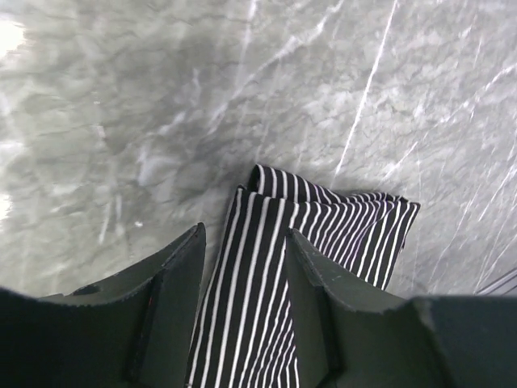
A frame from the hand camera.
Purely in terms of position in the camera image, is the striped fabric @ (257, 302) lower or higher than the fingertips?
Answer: Lower
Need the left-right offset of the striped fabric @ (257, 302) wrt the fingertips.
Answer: Right: 0.006 m
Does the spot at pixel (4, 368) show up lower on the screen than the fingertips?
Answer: Yes
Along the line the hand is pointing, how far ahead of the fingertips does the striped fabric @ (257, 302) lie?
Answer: 0.008 m
